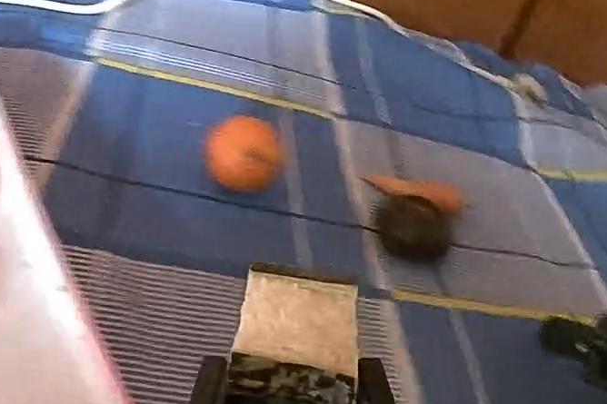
> Give your best guess for how wide the dark round fruit near <411, 226> is. Round it. Write numbers in words.
Four centimetres
> Give me the depth of the dark round fruit near <411, 226>. Round it. Write numbers in words.
Twenty-nine centimetres
